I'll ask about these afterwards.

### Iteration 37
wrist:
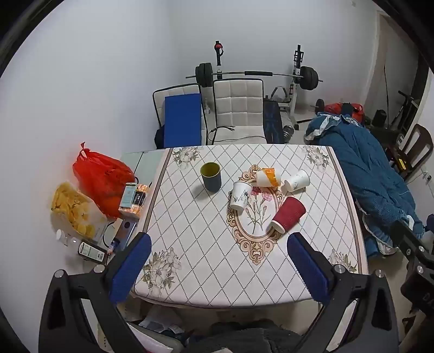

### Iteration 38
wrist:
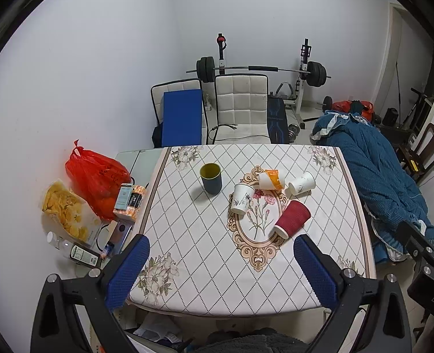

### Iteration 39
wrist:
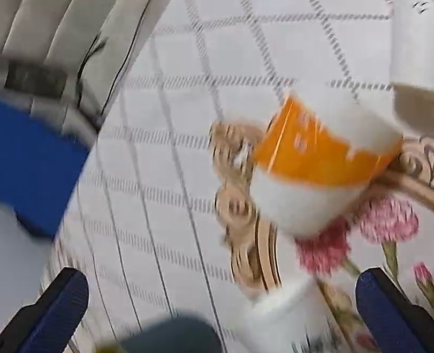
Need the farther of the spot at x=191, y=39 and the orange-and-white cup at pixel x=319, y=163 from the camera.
That's the spot at x=191, y=39.

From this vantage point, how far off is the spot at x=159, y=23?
Its depth is about 0.320 m.

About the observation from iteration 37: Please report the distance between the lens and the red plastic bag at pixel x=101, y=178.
Looks like 0.537 m.

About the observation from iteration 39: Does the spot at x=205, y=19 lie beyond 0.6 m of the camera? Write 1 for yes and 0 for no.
0

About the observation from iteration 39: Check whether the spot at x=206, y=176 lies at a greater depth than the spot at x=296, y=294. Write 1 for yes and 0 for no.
1

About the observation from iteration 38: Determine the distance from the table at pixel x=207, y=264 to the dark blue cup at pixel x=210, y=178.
Around 0.274 m.

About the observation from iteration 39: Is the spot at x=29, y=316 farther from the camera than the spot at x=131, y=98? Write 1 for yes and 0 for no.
0

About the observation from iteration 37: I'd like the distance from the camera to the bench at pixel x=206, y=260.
0.487 m from the camera.

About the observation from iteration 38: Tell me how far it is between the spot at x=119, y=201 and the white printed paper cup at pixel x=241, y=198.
Straight line: 0.443 m.

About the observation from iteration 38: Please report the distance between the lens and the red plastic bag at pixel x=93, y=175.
It's about 0.537 m away.

